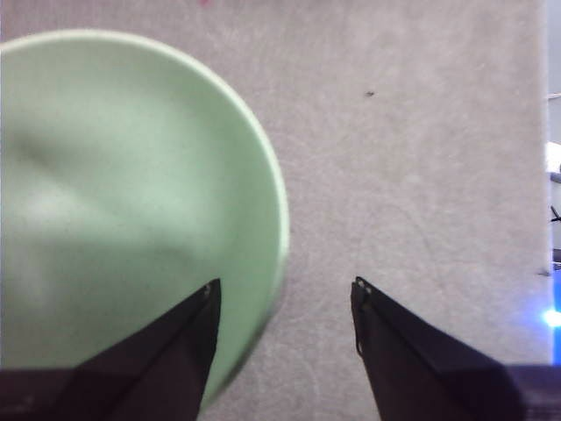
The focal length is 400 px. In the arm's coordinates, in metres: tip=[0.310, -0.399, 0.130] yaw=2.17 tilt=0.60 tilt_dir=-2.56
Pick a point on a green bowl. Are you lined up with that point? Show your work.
Green bowl: at (143, 188)
Where the gripper would land if it went straight down: (286, 299)
Gap right in the picture: about -0.076 m
Gap up in the picture: about 0.058 m
Picture right, in the arm's axes = (cos(yaw), sin(yaw)) = (cos(2.17), sin(2.17)) = (-0.564, 0.826)
Picture up, in the arm's axes = (-sin(yaw), cos(yaw)) = (-0.826, -0.564)
Move = gap right * picture right + gap up * picture up = -0.076 * (-0.564, 0.826) + 0.058 * (-0.826, -0.564) = (-0.005, -0.095) m
Target = tip + move = (0.310, -0.399) + (-0.005, -0.095) = (0.305, -0.494) m
Length of the move = sqrt((-0.005)^2 + (-0.095)^2) = 0.095 m
Lined up (within 0.02 m)? 0.095 >= 0.02, so no
